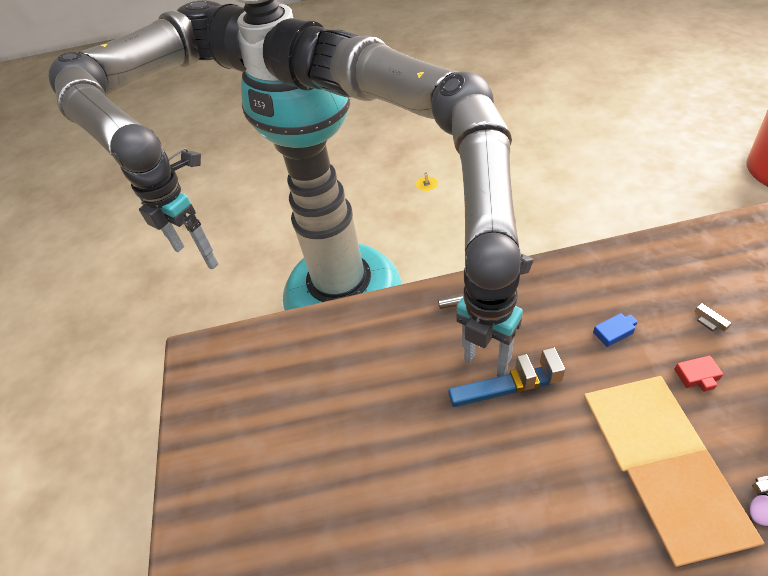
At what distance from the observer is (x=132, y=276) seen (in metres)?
2.276

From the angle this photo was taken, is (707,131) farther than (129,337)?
Yes

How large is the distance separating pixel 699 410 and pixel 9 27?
449.8cm

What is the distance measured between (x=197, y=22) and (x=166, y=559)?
0.951 metres

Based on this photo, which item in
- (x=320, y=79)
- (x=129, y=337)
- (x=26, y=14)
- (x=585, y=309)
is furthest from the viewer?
(x=26, y=14)

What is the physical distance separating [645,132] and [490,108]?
2.113 meters

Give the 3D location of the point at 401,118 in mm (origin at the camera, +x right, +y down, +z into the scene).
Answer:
(90, -869, 2792)

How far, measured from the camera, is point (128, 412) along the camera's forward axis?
185.9 centimetres

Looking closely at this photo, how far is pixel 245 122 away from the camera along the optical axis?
2.929 m

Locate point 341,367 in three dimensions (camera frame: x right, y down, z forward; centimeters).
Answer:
(-6.9, 12.8, 87.9)

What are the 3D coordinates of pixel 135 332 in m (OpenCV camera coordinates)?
(-0.949, 0.170, 2.081)

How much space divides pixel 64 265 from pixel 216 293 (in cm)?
75.9

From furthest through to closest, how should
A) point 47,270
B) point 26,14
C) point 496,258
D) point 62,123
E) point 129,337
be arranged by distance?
1. point 26,14
2. point 62,123
3. point 47,270
4. point 129,337
5. point 496,258

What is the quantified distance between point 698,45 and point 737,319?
271.5 centimetres

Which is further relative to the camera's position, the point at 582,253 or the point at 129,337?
the point at 129,337

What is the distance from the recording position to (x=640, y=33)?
10.054ft

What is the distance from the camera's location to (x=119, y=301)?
7.195 feet

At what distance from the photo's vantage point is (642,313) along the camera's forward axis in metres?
0.881

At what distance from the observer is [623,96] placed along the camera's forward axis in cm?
270.2

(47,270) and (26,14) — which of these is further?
(26,14)

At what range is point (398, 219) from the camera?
2318 mm

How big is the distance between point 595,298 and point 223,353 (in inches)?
24.88

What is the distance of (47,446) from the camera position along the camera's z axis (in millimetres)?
1810
